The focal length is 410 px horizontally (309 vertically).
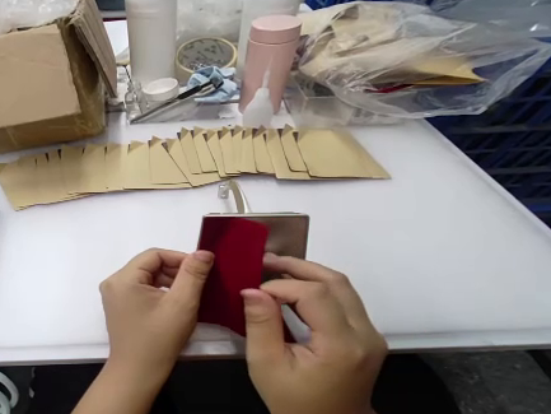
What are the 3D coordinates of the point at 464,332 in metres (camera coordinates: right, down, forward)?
(0.133, 0.127, 0.377)

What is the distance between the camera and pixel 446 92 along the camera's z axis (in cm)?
57.4

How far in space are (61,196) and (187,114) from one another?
0.839 feet

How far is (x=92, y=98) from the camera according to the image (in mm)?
429

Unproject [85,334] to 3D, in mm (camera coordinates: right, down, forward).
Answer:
(-144, 136, 295)

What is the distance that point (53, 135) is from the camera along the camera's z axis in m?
0.44

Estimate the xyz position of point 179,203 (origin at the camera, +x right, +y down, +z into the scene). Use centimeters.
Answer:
(-9.5, -0.5, 42.1)

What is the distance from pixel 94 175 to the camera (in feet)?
1.41

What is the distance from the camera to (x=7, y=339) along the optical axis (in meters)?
0.27

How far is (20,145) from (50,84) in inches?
5.83

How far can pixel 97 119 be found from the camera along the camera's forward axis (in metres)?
0.45

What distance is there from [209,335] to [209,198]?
0.19 meters

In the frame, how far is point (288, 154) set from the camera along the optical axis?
0.51 meters

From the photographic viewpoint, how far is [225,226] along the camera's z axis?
28.8cm

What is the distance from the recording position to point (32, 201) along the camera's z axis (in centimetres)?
37.9
